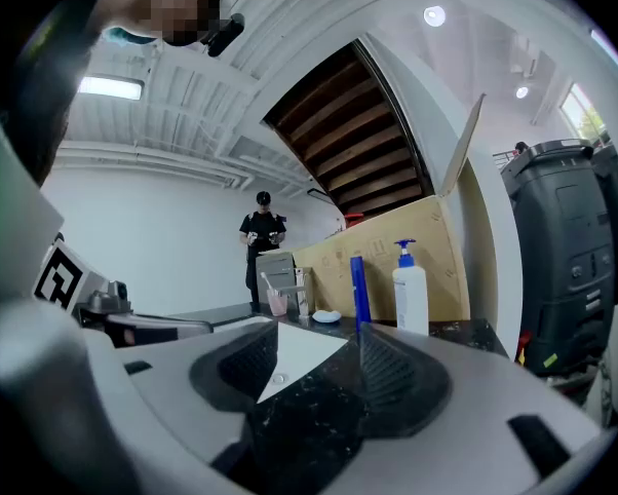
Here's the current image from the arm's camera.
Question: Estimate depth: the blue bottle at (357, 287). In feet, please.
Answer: 1.1 feet

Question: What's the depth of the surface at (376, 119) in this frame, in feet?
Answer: 4.1 feet

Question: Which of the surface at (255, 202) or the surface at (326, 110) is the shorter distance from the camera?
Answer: the surface at (326, 110)

